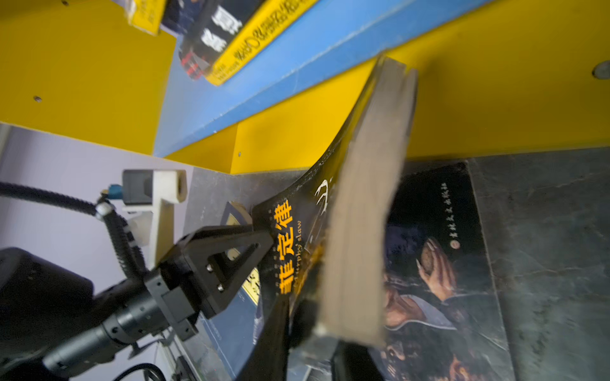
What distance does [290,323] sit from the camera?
8.0 cm

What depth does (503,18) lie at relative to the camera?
14.9cm

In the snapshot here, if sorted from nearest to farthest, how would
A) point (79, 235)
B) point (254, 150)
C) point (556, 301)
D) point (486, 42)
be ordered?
1. point (556, 301)
2. point (486, 42)
3. point (254, 150)
4. point (79, 235)

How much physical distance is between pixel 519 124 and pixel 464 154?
32 mm

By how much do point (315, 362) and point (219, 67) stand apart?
147 millimetres

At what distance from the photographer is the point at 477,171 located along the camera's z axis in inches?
6.11

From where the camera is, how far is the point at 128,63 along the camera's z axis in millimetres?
323

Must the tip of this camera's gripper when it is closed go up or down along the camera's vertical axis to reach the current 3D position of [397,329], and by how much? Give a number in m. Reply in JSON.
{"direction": "down", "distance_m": 0.049}

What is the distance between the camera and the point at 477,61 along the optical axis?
0.513ft

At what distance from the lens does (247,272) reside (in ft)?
0.717

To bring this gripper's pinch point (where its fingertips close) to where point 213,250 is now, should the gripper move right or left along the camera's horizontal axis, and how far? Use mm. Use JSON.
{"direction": "left", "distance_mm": 87}

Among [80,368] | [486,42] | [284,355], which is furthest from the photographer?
[80,368]

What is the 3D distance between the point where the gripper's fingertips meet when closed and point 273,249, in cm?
14.1

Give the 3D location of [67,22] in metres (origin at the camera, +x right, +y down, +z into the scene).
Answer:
(-0.320, -0.200, 0.284)

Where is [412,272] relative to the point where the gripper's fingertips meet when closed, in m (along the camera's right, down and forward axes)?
(0.078, 0.011, 0.064)

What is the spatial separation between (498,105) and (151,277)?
28.7 centimetres

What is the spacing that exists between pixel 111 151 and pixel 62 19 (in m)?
0.389

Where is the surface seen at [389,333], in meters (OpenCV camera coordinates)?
(0.061, 0.104, 0.159)

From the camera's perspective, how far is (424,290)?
151mm

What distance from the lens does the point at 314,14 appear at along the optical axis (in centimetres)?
8.4

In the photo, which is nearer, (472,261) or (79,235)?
(472,261)

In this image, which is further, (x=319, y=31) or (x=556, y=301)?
(x=556, y=301)

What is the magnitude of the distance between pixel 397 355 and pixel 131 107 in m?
0.427

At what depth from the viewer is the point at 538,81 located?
0.132 metres

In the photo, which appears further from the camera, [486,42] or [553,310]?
[486,42]

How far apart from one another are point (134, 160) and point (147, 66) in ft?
1.270

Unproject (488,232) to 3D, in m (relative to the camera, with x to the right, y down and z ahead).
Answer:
(0.123, 0.031, 0.145)
